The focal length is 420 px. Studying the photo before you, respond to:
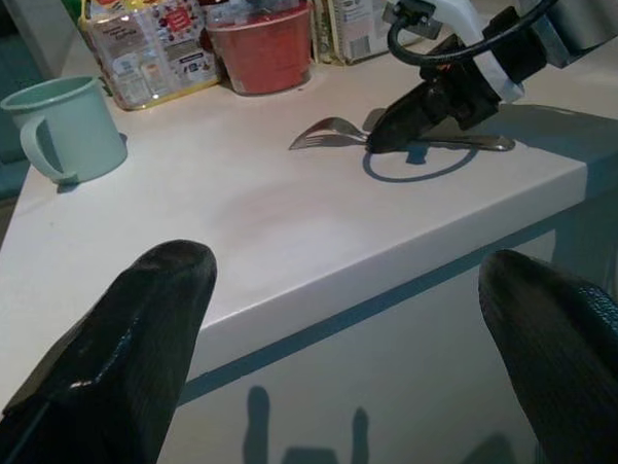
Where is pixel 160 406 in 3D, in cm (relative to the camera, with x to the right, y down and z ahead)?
(-2.6, 3.1, 7.4)

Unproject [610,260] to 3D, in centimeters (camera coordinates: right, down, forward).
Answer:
(27.8, 2.7, 38.1)

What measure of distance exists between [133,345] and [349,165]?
11.01 inches

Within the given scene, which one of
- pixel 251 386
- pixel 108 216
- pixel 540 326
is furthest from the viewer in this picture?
pixel 108 216

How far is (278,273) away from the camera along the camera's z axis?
0.243 meters

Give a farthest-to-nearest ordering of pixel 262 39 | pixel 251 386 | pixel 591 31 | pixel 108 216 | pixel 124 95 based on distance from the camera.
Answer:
pixel 124 95, pixel 262 39, pixel 108 216, pixel 251 386, pixel 591 31

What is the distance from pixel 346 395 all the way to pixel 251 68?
1.196 ft

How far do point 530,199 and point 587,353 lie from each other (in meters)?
0.233

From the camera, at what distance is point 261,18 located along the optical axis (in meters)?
0.498

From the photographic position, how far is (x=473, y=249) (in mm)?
273

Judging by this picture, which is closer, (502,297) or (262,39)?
(502,297)

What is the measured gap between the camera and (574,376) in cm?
6.6

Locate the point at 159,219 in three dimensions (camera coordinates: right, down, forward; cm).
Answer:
(-11.2, -0.9, 31.4)

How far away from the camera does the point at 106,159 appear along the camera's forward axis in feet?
1.294

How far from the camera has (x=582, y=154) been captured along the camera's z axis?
11.14 inches

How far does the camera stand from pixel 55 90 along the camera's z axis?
1.296 ft

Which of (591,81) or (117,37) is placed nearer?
(591,81)

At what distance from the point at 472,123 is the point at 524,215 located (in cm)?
7.4

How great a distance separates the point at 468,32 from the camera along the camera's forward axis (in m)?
0.259

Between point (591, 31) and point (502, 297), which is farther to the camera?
point (591, 31)

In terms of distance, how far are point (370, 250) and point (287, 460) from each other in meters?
0.224

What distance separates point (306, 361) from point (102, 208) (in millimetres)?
209

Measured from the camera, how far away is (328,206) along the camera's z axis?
28.9 cm
